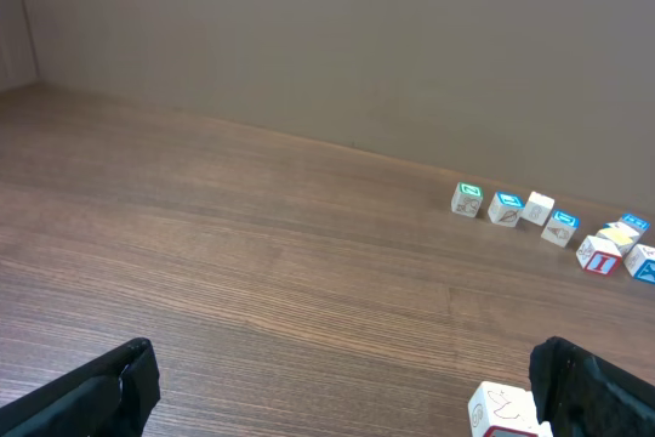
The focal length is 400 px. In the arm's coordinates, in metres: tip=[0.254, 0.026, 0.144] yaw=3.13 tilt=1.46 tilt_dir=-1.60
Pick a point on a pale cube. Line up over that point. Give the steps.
Pale cube: pixel (505, 210)
Going straight down, the gripper lands: below the image
Gap right in the image: about 0.218 m
Gap up in the image: about 0.356 m
Image right, in the arm's axes = (cos(yaw), sin(yaw)) = (cos(3.13), sin(3.13)) = (-1.000, 0.012)
Image up, in the arm's axes = (-sin(yaw), cos(yaw)) = (-0.012, -1.000)
Move = gap right * image right + gap up * image up = 0.218 * (-1.000, 0.012) + 0.356 * (-0.012, -1.000) = (-0.222, -0.353) m
Target = tip + move = (0.254, 0.026) + (-0.222, -0.353) = (0.032, -0.327) m
Distance to move = sqrt((-0.222)^2 + (-0.353)^2) = 0.417 m
Lined up before the move (within 0.02 m)? 0.417 >= 0.02, so no
